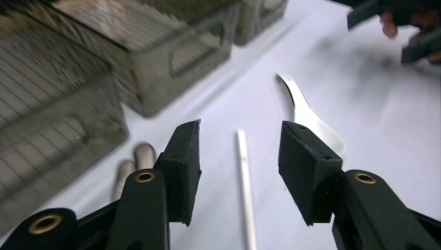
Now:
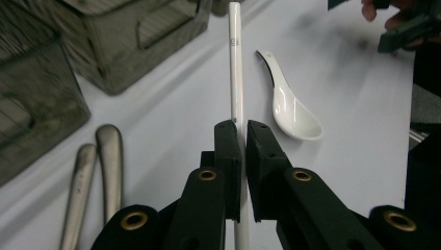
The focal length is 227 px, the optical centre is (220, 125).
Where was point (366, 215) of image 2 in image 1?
hidden
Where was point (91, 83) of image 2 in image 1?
[130, 108]
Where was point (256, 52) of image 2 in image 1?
[275, 75]
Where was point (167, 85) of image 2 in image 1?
[195, 108]
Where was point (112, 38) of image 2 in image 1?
[149, 68]
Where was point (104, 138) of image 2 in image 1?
[141, 154]
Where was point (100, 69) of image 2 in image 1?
[139, 95]
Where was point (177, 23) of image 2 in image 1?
[203, 53]
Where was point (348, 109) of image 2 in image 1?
[373, 126]
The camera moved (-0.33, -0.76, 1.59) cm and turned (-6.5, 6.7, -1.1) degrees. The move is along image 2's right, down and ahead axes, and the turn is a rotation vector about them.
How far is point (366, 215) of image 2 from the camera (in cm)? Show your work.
Match in image 1: hidden, so can't triangulate
Depth by eye: about 18.5 cm
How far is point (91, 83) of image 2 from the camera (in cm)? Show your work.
Match in image 1: (130, 108)
Lens distortion: small
With the camera's turn undone = (130, 108) rotated by (6.5, -6.7, 1.1) degrees = (96, 78)
Parallax in x = 96 - 91 = 5 px, too small to triangulate
Depth by eye: about 20.1 cm
